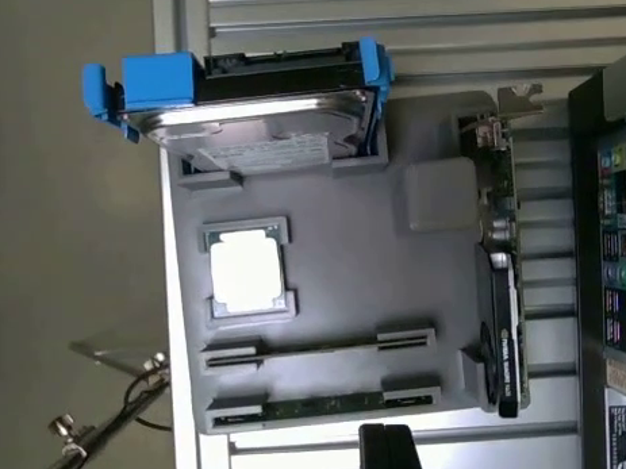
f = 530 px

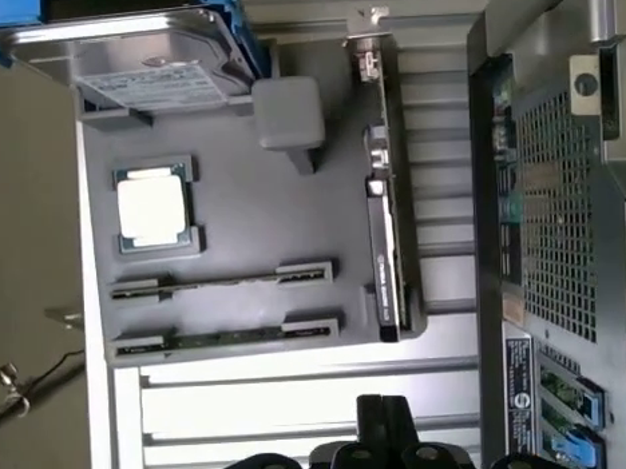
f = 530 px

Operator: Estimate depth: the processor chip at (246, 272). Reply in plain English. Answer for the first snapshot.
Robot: Seen from the camera, the processor chip at (246, 272) lies at a depth of 0.332 m.
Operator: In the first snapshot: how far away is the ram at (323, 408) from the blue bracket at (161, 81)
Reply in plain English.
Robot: Taking depth into account, the blue bracket at (161, 81) and the ram at (323, 408) are 0.219 m apart.
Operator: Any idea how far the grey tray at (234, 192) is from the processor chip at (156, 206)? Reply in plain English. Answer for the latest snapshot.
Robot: The distance of the grey tray at (234, 192) from the processor chip at (156, 206) is about 0.051 m.
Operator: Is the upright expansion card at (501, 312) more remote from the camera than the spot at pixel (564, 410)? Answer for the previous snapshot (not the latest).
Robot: No.
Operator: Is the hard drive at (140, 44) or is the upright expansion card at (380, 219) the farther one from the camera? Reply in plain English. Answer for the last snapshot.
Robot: Between the hard drive at (140, 44) and the upright expansion card at (380, 219), the one lying at greater depth is the upright expansion card.
